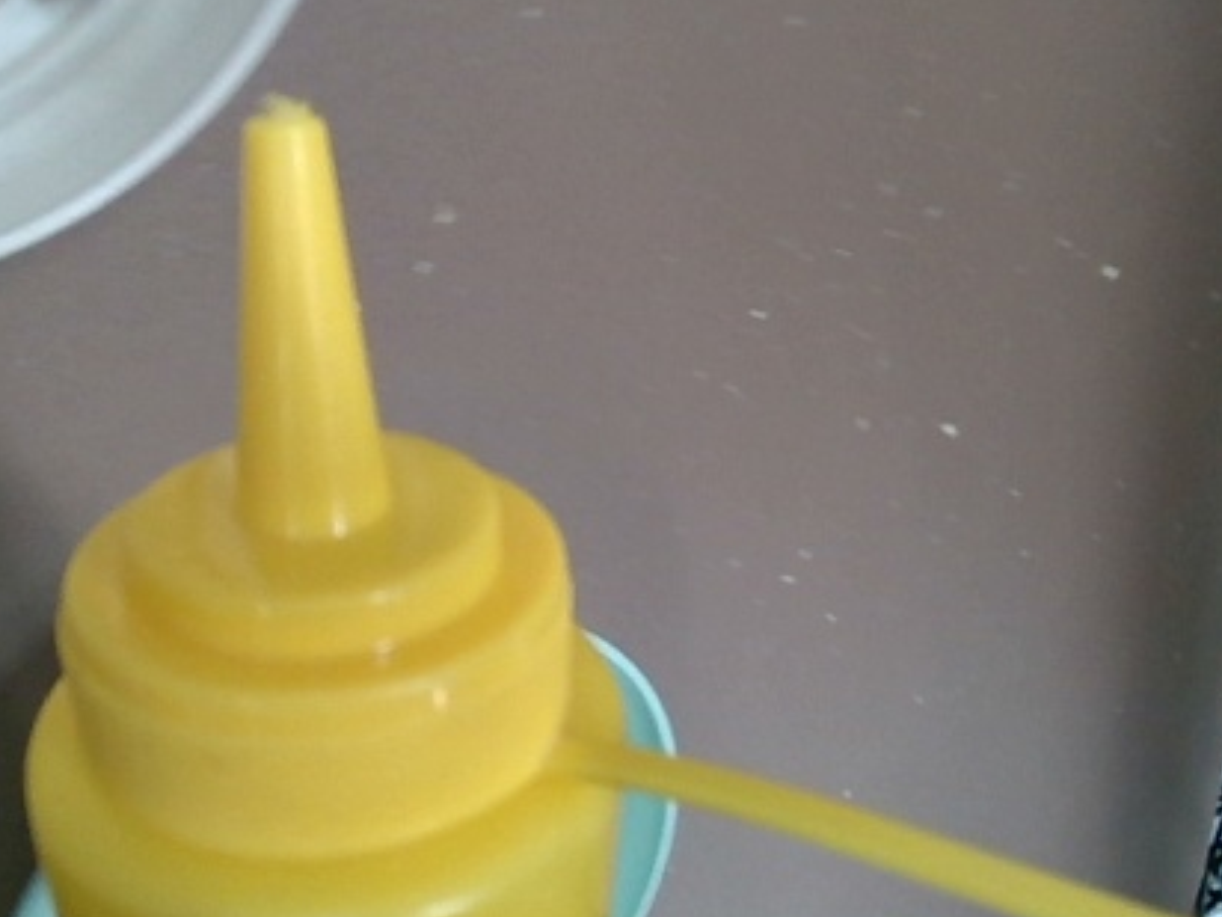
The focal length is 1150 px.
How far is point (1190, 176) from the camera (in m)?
0.411
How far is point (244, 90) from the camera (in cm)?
22.3
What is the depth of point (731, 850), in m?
0.421
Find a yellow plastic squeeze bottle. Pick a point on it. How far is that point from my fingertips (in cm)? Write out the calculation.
Where the fingertips would meet: pixel (388, 874), depth ≈ 16.4 cm
Yellow plastic squeeze bottle: pixel (327, 879), depth ≈ 7.6 cm
Ahead = object depth − fingertip depth = 7.6 − 16.4 = -8.8 cm
Right of the fingertips ≈ 0.2 cm
Down from the fingertips ≈ -3.2 cm
Distance = √(ahead² + right² + down²) = √((-8.8)² + 0.2² + (-3.2)²) = 9.4 cm
